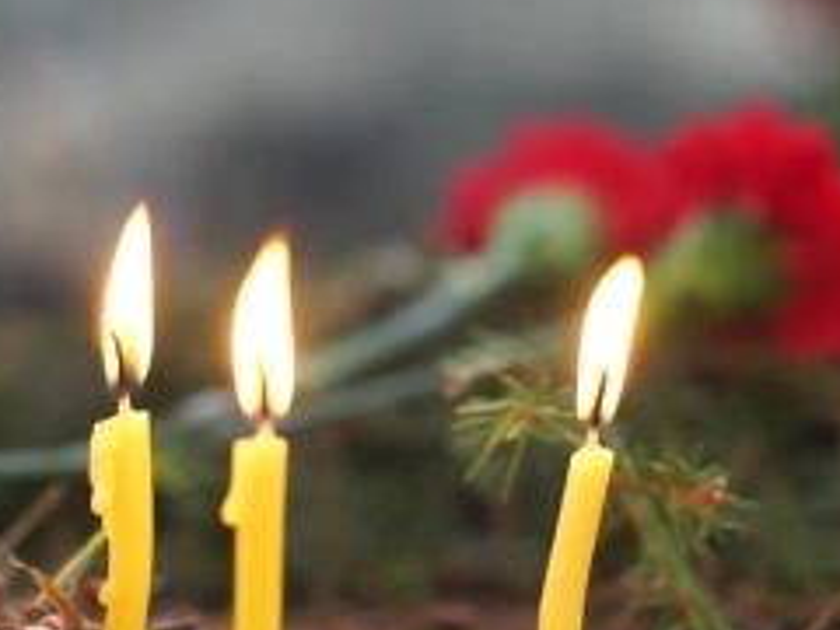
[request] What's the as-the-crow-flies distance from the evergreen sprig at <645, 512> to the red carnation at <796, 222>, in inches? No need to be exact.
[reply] ~6 in
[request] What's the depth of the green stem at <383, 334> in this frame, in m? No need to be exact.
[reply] Estimated at 0.59 m.
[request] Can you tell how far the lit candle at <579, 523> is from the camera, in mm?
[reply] The lit candle at <579, 523> sits about 341 mm away.
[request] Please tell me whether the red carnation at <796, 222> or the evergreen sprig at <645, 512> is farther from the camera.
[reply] That would be the red carnation.
